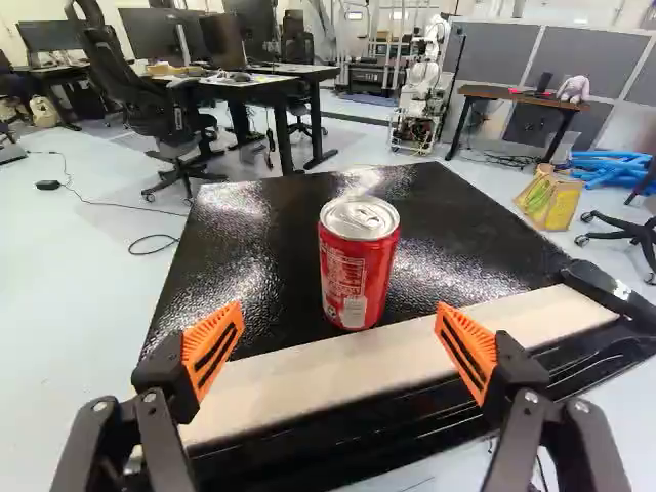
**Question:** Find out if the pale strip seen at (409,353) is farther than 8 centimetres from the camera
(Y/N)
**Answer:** Y

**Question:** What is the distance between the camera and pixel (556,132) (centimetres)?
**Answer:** 242.6 centimetres

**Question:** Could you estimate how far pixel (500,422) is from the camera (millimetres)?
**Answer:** 110 millimetres

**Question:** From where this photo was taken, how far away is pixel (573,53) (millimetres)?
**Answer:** 2142 millimetres

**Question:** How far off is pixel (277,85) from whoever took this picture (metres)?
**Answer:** 1.551 metres

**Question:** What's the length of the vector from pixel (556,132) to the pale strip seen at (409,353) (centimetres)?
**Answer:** 338.0 centimetres

